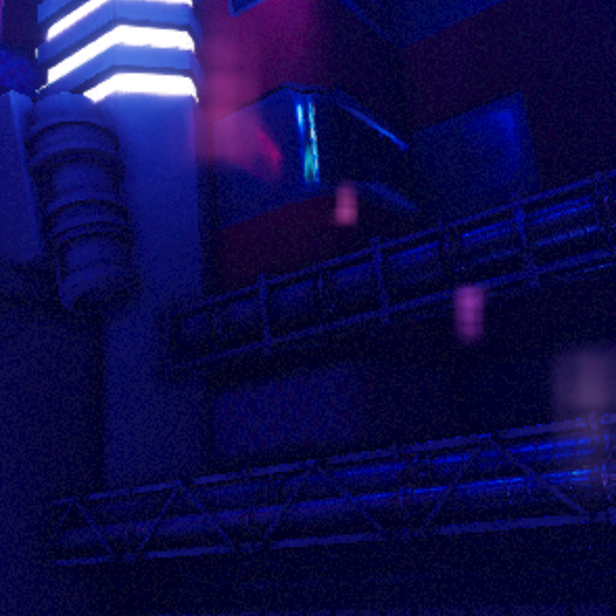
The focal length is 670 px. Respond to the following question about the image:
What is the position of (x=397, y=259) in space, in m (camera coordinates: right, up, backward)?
(3.07, 1.66, -21.79)

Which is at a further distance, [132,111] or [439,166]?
[439,166]

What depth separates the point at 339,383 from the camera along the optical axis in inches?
953

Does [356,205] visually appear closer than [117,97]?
Yes

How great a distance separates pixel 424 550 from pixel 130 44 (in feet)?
83.0

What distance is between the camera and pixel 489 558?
17813 mm

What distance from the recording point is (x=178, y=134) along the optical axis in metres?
30.4

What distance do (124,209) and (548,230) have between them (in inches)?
614

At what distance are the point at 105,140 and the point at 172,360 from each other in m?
8.86

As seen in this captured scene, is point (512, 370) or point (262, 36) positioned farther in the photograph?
point (262, 36)

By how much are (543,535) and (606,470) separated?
118 inches

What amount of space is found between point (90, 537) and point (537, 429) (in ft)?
51.2

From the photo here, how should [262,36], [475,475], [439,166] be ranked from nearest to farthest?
[475,475], [262,36], [439,166]

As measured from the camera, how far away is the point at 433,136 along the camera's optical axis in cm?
3291

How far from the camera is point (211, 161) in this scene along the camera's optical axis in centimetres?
3080

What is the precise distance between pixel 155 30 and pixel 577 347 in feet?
79.5

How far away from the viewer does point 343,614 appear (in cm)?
1898

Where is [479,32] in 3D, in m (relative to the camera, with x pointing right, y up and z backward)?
(8.69, 13.95, -31.69)

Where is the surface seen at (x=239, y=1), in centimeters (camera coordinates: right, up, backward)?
(-315, 1484, -3162)

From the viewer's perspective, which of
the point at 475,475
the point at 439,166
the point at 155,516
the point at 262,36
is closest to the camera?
the point at 475,475

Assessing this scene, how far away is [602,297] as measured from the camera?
87.3 feet

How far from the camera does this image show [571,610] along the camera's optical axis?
15.3 meters

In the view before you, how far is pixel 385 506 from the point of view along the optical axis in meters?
16.9
